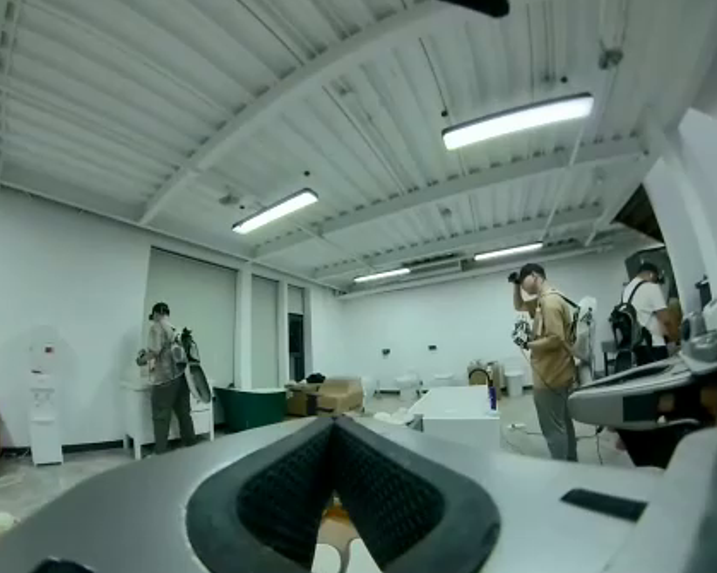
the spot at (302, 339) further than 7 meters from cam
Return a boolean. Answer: False
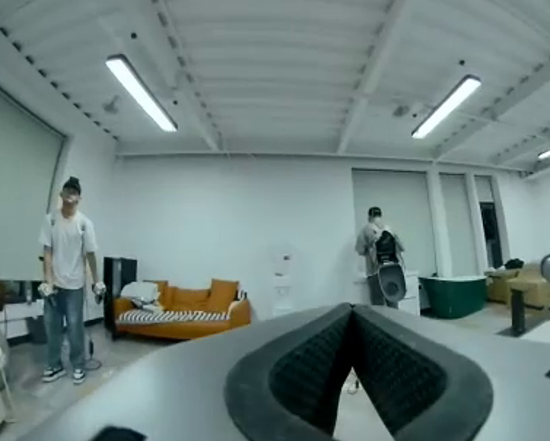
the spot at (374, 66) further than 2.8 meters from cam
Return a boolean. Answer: False
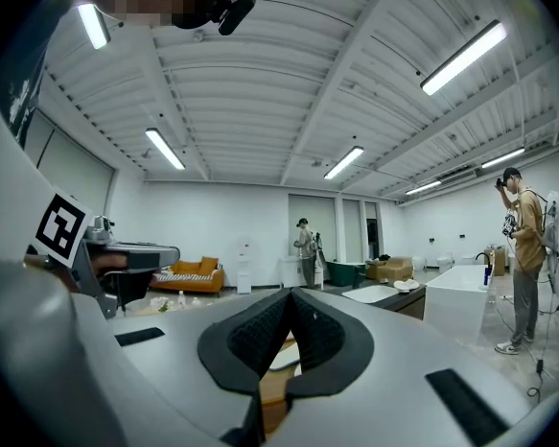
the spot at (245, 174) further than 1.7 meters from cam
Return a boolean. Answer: True
